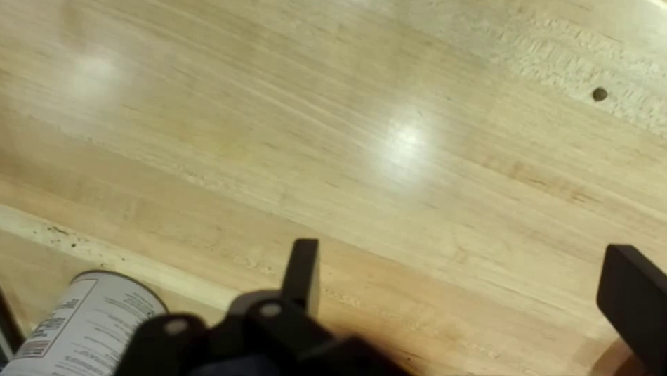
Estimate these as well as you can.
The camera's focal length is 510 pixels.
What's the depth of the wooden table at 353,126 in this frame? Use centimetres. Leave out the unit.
25.3
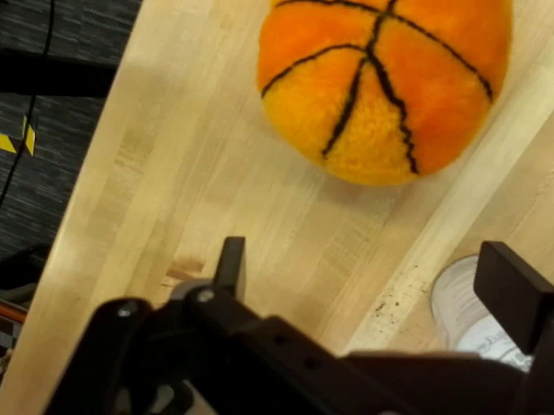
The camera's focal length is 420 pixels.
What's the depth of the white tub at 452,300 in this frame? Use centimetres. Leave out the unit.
27.3
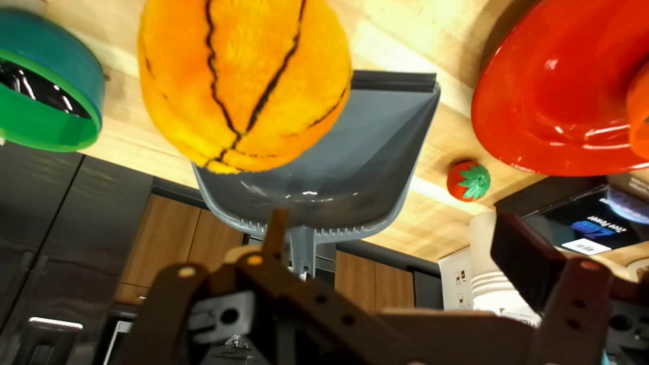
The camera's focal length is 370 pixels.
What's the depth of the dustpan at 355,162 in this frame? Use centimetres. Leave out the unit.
41.4
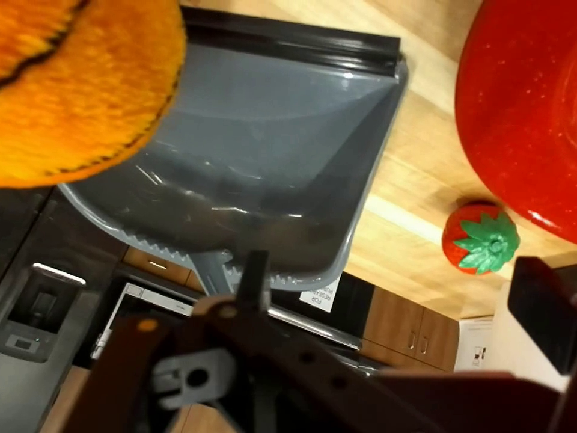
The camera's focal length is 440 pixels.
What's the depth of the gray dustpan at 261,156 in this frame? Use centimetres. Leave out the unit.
30.4
